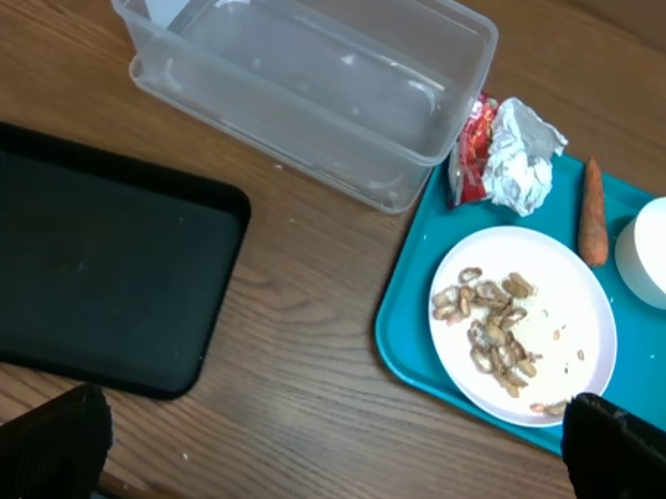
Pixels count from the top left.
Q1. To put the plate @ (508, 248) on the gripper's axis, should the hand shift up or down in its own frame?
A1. down

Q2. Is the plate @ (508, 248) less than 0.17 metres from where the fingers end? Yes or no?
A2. no

